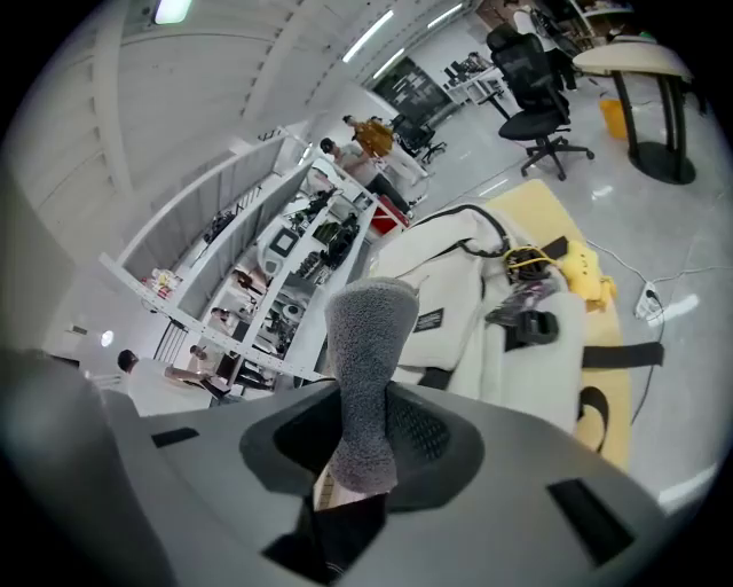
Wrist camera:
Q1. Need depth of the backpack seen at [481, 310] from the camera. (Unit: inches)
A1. 7 inches

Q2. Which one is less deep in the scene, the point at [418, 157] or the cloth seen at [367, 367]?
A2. the cloth seen at [367, 367]

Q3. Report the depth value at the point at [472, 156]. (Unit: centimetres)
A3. 182 centimetres

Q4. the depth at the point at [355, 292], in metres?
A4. 0.11 metres

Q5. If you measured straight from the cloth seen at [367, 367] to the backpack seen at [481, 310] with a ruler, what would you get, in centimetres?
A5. 15 centimetres

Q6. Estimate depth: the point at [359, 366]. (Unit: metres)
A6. 0.10 metres

